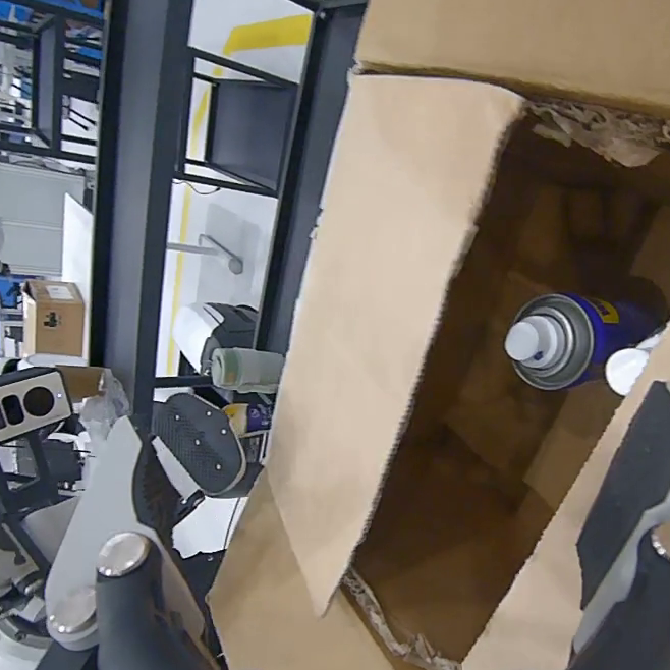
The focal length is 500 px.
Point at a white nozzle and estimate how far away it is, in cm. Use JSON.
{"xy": [535, 338], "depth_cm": 21.5}
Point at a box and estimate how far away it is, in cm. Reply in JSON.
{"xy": [51, 304], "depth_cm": 150.5}
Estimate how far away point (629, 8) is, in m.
0.131
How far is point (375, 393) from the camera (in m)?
0.216
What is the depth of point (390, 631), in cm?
24.0
